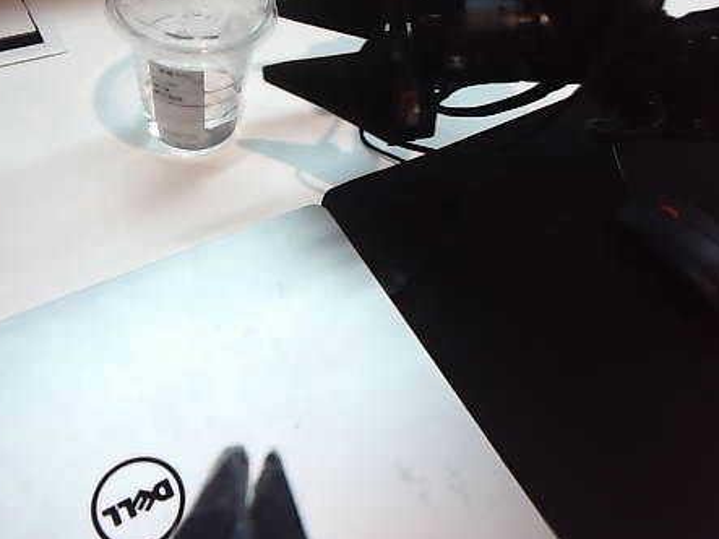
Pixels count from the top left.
Q1. Shift the hand to face the round Dell logo at pixel x=140, y=497: how much over and up or down? A rough figure will do.
A1. left by 75 mm / down by 205 mm

Q2. Test item: indicate whether the laptop at pixel x=60, y=437 is located left or right of the gripper.
A2. left

Q3. How far forward until the jaws are level with the round Dell logo at pixel x=140, y=497? A rough figure will do.
A3. approximately 157 mm

Q4. depth from camera for the laptop at pixel x=60, y=437
A rough figure will do.
A4. approximately 343 mm

